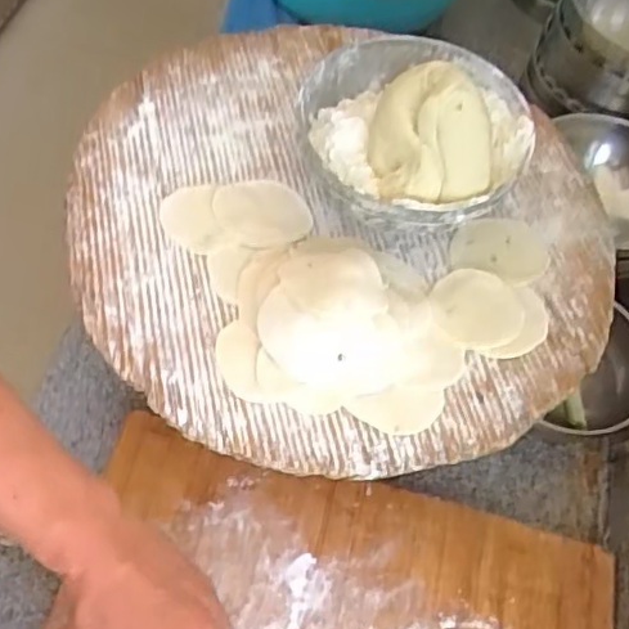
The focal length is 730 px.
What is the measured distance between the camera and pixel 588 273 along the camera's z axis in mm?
578

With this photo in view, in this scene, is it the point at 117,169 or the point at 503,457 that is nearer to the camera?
the point at 117,169

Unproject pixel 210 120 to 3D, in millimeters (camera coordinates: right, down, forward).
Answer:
(-88, -163, 608)

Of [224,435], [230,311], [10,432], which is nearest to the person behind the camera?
[10,432]

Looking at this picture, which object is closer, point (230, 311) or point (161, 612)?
point (161, 612)

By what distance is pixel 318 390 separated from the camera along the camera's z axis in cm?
49.5

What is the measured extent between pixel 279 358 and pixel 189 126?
0.753 feet

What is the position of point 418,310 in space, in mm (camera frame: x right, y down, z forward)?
(74, -3, 536)

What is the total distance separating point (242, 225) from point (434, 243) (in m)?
0.149

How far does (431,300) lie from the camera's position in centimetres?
54.4

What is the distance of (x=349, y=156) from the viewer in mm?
534

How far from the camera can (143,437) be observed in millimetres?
566

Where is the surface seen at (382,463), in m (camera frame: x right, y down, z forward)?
(0.044, 0.098, 0.483)

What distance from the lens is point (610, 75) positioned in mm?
667

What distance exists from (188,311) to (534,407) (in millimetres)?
249

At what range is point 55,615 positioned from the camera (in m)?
0.492

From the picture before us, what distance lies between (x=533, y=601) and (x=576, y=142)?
1.261 feet

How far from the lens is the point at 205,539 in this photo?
0.537 metres

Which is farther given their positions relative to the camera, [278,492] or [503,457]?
[503,457]

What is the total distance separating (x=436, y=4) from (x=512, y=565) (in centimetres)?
57.1

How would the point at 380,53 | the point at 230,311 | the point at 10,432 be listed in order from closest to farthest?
the point at 10,432 < the point at 230,311 < the point at 380,53

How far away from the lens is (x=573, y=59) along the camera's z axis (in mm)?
667

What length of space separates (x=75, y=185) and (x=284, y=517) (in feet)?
0.996
